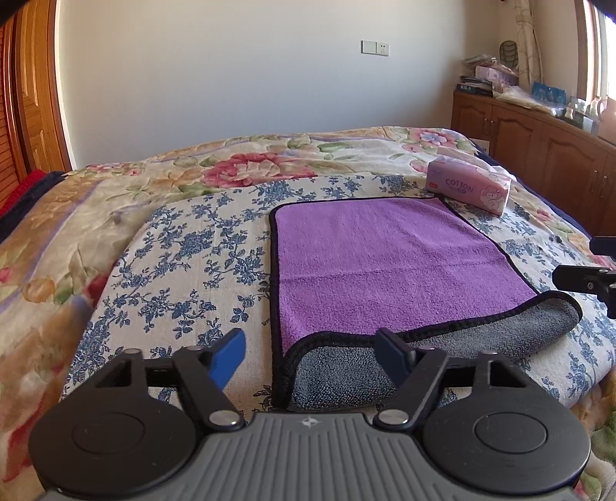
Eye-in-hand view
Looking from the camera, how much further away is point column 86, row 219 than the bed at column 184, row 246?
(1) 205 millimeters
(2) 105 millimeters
(2)
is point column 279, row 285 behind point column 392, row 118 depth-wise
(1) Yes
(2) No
(2)
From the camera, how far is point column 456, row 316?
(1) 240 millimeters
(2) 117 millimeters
(1)
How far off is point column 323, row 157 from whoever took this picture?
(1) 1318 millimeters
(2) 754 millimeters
(2)
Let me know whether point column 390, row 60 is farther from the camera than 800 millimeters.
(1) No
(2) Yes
(2)
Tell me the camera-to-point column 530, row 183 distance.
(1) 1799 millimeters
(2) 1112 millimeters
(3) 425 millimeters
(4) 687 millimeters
(2)
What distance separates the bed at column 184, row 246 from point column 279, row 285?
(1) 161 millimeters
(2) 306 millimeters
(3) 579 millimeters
(1)
